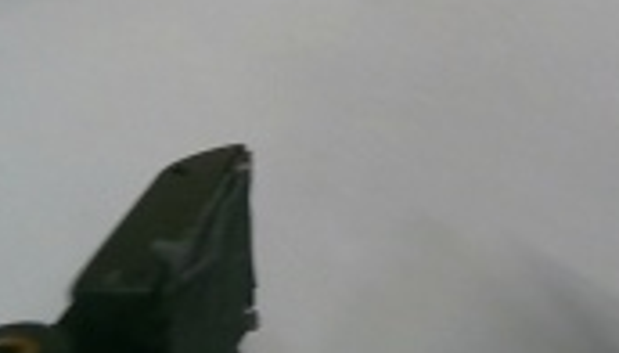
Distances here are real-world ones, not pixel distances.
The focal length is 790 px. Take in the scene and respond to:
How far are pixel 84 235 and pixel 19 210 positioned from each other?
0.57 inches

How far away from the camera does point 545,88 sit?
163 millimetres

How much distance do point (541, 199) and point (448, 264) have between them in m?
0.02

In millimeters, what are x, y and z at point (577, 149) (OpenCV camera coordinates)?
(55, -5, 155)

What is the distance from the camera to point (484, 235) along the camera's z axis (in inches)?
5.82

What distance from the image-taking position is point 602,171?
15.2 centimetres

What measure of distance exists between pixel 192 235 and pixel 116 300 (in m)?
0.01

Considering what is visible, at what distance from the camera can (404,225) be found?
0.15 metres

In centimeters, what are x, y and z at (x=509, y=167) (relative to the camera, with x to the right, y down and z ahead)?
(4.0, -0.2, 15.4)

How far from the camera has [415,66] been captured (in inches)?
6.61

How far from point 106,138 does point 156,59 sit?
0.02 metres

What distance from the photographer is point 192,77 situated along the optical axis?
171 millimetres

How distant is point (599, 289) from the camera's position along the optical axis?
5.52 inches

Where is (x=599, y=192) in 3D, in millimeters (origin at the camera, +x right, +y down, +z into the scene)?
(57, 3, 150)

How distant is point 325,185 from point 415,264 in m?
0.02

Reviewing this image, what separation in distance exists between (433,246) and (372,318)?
18 mm

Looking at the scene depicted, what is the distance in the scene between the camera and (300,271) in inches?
5.81

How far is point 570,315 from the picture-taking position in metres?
0.14
